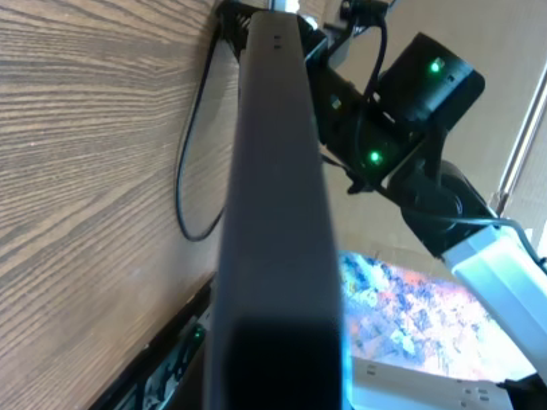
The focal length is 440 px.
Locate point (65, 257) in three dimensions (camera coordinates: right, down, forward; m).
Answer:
(-0.140, 0.035, 0.286)

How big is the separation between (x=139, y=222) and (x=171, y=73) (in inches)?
5.12

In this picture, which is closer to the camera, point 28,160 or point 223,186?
point 28,160

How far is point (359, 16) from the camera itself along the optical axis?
391 millimetres

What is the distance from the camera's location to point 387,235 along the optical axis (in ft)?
3.238

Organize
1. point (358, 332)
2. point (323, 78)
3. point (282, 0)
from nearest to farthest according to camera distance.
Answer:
point (323, 78) → point (282, 0) → point (358, 332)

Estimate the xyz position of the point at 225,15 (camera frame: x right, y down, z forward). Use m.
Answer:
(-0.045, -0.177, 0.399)

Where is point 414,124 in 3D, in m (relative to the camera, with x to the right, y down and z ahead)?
(0.113, -0.065, 0.359)

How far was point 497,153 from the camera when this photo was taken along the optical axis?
2.930ft

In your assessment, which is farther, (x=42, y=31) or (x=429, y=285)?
(x=429, y=285)

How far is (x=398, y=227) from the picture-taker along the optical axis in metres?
0.981

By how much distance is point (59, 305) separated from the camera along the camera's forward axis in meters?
0.294

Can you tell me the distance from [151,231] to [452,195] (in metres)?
0.260

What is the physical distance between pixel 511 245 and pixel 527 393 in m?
0.165

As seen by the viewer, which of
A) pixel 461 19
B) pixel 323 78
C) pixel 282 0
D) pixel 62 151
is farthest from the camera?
pixel 461 19

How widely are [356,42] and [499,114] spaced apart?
31.3 cm

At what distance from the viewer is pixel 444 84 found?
13.61 inches

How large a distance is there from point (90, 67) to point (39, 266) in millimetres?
127

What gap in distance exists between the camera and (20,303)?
0.837 ft

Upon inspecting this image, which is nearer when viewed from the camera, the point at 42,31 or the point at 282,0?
the point at 42,31

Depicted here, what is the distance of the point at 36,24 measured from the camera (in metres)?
0.209

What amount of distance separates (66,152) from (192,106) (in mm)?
174

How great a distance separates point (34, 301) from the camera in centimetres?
26.8
